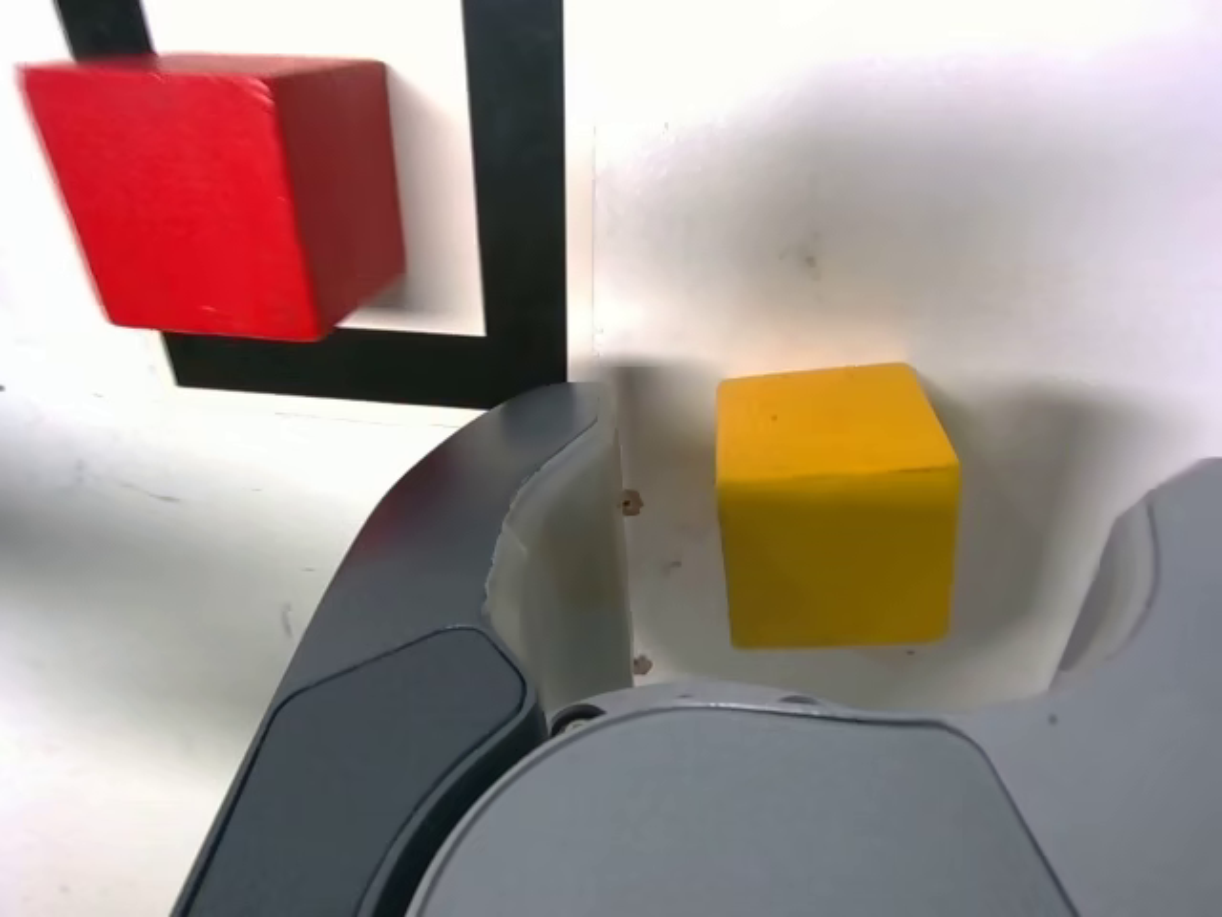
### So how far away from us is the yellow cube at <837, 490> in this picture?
12.2 cm

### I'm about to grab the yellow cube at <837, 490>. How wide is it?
3.8 cm

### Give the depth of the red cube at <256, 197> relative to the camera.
11.1 cm

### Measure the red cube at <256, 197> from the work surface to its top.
4.2 cm

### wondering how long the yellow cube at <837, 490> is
5.4 cm

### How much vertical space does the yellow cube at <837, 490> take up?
4.5 cm

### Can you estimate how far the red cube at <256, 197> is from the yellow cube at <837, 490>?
10.1 cm

